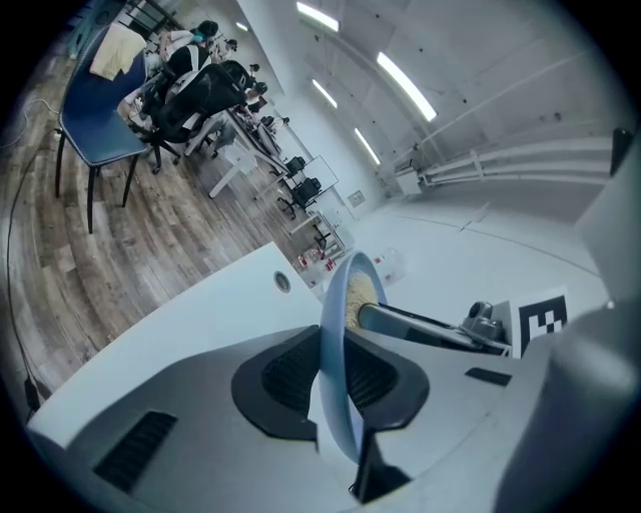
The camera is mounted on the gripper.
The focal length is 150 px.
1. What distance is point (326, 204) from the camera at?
From the viewpoint of this photo, point (326, 204) is 5.41 m away.
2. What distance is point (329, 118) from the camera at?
From the viewpoint of this photo, point (329, 118) is 4.44 m away.
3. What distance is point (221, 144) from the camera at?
From the viewpoint of this photo, point (221, 144) is 1.51 m away.
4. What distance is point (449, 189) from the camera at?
From the viewpoint of this photo, point (449, 189) is 2.52 m away.
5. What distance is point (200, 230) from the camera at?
From the viewpoint of this photo, point (200, 230) is 1.09 m away.
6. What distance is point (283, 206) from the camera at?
From the viewpoint of this photo, point (283, 206) is 3.71 m away.
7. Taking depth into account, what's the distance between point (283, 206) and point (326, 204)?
The real-world distance between point (283, 206) and point (326, 204) is approximately 2.11 m.
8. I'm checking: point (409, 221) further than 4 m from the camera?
no
